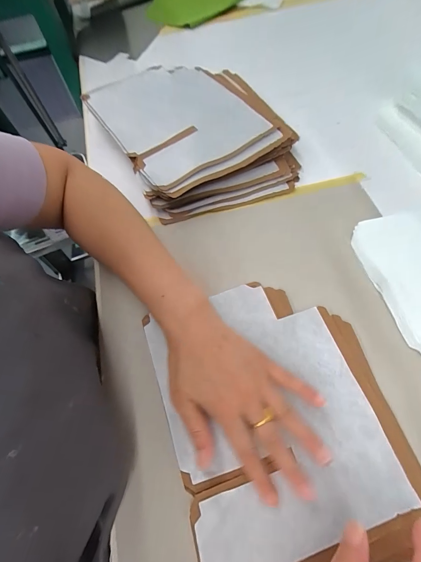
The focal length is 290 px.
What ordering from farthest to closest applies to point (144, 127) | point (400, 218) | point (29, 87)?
point (29, 87), point (144, 127), point (400, 218)

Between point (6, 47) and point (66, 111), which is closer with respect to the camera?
point (6, 47)

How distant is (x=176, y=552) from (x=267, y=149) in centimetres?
44.2

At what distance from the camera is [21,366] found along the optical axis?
0.172 meters

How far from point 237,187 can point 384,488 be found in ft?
1.175

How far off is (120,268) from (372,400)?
0.897 feet

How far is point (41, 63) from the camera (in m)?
0.931

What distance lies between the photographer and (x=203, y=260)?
0.425m

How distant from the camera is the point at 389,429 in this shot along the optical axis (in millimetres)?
265

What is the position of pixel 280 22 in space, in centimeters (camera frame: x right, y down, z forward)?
(15.5, -56.7, 64.0)

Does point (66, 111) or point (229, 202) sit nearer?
point (229, 202)

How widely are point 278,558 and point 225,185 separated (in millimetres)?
386

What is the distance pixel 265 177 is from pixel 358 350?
251 millimetres

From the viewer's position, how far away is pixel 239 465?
0.253m

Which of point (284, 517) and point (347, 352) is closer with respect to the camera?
point (284, 517)

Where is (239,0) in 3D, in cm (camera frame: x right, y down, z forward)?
(6.5, -61.9, 64.2)

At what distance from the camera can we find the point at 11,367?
0.168 metres

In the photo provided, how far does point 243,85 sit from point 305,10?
333mm

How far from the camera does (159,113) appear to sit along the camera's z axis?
438 mm

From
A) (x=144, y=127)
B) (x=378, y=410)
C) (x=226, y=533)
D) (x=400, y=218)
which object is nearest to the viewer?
(x=226, y=533)

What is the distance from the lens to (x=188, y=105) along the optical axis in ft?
1.371

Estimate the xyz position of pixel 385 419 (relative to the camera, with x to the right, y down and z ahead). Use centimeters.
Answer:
(16.1, 12.8, 26.9)

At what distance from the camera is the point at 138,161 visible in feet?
1.280
